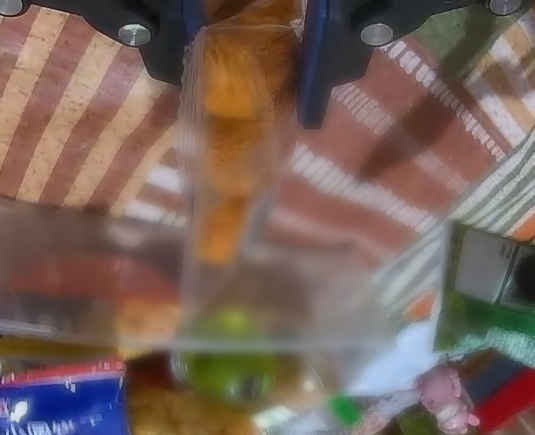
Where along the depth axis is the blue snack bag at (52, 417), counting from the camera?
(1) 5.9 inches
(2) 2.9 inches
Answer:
(1) 5.9 inches
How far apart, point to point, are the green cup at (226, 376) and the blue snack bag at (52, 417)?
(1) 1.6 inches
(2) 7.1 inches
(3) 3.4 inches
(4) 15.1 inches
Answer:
(3) 3.4 inches
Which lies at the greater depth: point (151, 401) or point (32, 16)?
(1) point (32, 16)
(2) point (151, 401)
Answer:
(2) point (151, 401)
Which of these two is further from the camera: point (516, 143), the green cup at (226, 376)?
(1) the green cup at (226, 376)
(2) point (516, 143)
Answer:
(2) point (516, 143)
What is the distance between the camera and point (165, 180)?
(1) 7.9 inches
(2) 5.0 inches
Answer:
(1) 7.9 inches
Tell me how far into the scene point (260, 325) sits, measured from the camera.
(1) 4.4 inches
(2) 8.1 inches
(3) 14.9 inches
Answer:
(2) 8.1 inches
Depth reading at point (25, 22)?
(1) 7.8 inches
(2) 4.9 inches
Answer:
(2) 4.9 inches
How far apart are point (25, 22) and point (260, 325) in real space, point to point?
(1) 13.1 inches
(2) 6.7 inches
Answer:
(2) 6.7 inches
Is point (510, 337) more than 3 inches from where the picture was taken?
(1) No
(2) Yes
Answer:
(2) Yes
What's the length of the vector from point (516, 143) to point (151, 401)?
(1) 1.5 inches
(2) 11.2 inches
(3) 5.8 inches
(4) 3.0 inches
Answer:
(2) 11.2 inches
